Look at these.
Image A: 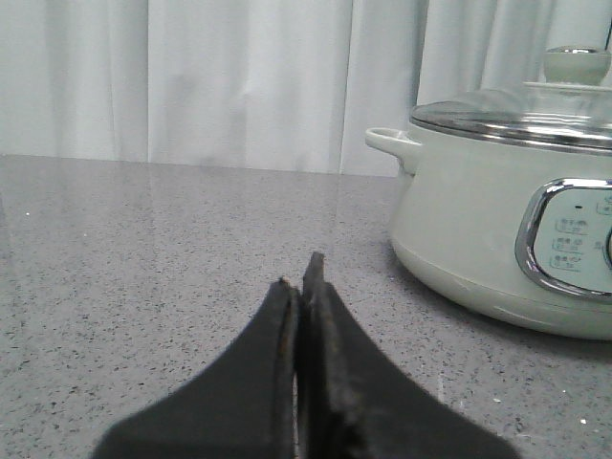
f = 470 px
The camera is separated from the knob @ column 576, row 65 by 13.8 inches.
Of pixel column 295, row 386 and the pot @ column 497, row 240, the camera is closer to pixel column 295, row 386.
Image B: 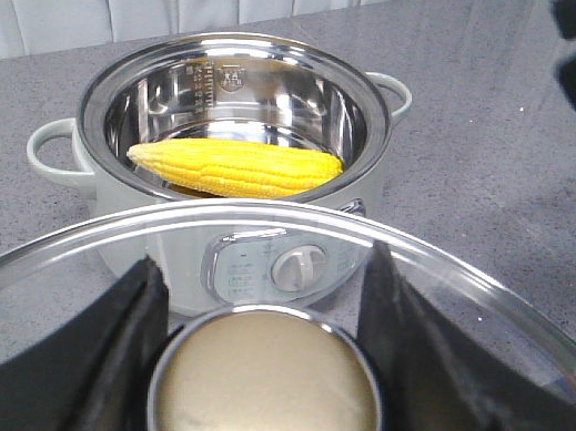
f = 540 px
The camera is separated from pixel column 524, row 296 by 18.5 inches.
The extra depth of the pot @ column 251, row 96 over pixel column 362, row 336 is 15.1 inches.
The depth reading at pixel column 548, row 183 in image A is 11.2 inches.
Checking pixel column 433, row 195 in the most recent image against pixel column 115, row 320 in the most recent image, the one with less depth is pixel column 115, row 320 in the most recent image.
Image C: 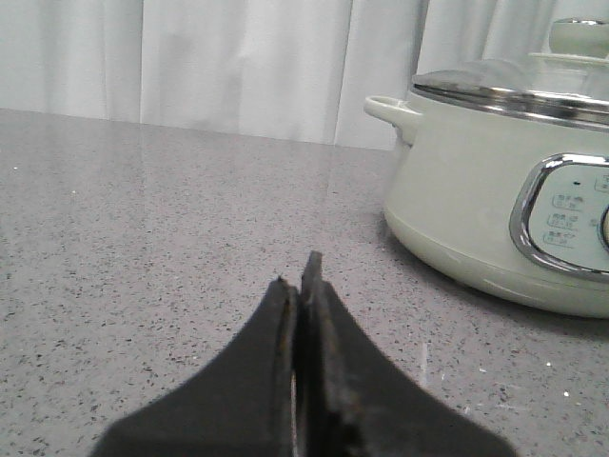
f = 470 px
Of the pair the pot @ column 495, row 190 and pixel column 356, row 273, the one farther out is pixel column 356, row 273.
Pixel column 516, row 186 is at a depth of 11.4 inches.
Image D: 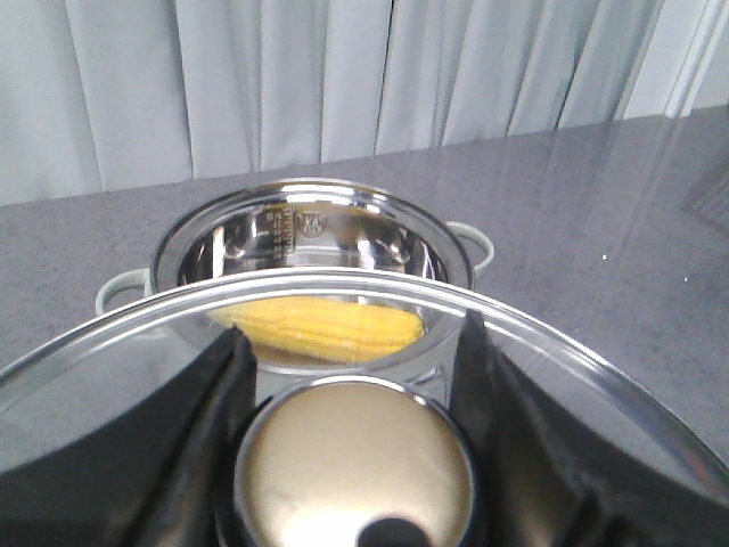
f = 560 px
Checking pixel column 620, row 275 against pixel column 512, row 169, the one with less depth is pixel column 620, row 275.
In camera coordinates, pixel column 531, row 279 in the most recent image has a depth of 25.3 inches.
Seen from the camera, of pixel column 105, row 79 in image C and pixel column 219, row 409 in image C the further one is pixel column 105, row 79 in image C.
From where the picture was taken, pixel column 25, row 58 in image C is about 28.7 inches away.
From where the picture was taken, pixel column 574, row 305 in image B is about 18.4 inches away.
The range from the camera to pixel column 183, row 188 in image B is 18.0 inches.
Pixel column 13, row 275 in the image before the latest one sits 12.0 inches from the camera.
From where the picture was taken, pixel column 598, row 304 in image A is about 11.3 inches away.
